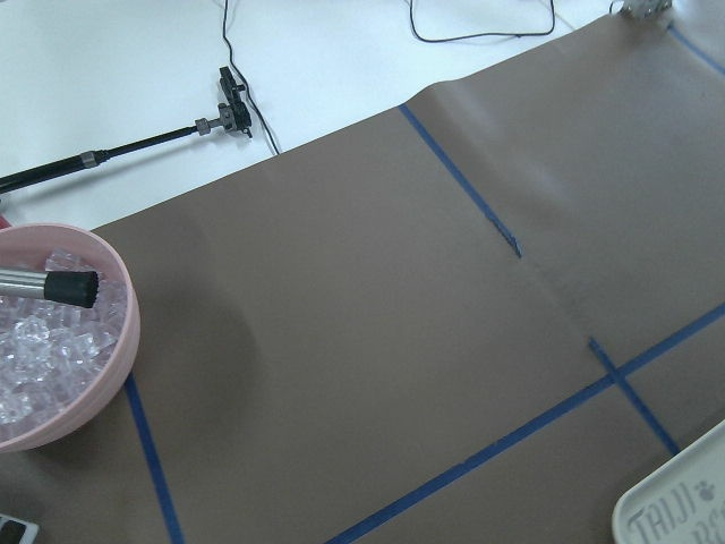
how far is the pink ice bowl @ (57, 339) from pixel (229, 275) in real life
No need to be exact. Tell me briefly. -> They're about 16 centimeters apart.
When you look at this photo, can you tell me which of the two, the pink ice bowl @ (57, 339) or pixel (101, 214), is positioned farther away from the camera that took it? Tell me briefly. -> It would be pixel (101, 214).
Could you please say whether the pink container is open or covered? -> Open, with no cover.
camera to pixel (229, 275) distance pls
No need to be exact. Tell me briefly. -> Roughly 55 centimeters from the viewpoint.
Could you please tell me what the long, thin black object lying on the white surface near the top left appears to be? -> It appears to be a black pole or stand with a clamp-like fitting at its end.
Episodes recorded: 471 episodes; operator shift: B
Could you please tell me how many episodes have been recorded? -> 471 episodes
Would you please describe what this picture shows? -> A brown-covered surface marked with blue tape holds a pink container of clear ice-like chunks with a metal and black tool in it, alongside a partly visible pale item with lettering, while a black pole and cables lie on a white surface behind.
